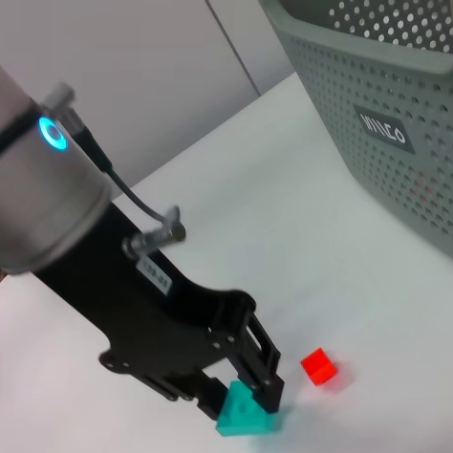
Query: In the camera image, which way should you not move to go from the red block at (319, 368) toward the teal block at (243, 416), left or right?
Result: right
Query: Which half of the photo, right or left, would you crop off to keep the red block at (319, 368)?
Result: left
